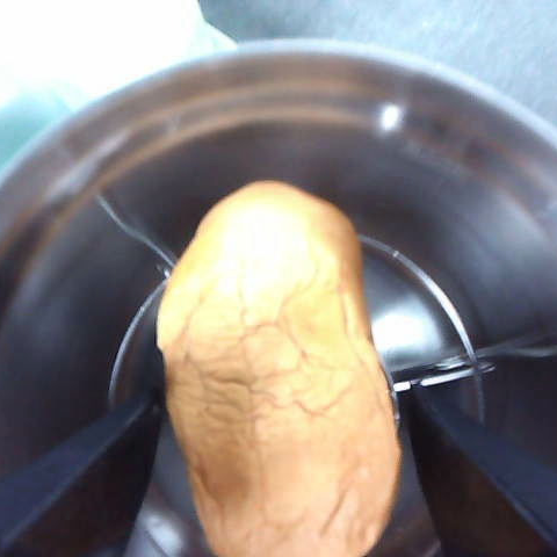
In the gripper's frame of reference, is the potato at 281,370 up or down from the jaws' axis, and how much? No need to be exact.
2 centimeters up
